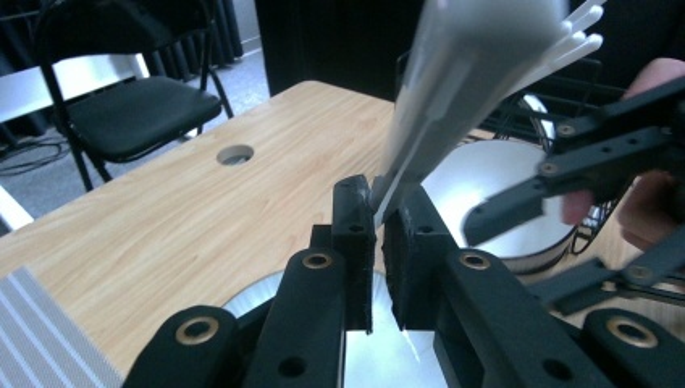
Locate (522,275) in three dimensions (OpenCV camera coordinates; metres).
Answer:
(0.127, 0.057, 0.246)

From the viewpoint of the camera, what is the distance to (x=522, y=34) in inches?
1.29

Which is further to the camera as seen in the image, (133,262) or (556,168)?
(133,262)

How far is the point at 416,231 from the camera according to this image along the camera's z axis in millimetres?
75

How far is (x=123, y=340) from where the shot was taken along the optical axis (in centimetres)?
27.5

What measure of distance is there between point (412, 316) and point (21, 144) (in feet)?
7.268

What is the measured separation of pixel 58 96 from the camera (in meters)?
0.748

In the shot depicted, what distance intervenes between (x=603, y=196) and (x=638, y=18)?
109.1 centimetres

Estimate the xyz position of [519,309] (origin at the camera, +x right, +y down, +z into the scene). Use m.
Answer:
(0.029, 0.019, 0.057)

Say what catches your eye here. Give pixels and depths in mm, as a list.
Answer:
- white plastic fork [467,73]: 37 mm

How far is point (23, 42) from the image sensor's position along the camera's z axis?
59.98 inches

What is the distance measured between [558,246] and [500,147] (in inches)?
3.69

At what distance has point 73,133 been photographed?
2.695ft

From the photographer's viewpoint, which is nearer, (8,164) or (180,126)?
(180,126)

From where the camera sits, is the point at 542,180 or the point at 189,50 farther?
the point at 189,50

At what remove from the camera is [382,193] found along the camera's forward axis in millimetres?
77

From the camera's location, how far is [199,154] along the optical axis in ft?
1.555

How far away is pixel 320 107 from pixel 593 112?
1.466 feet
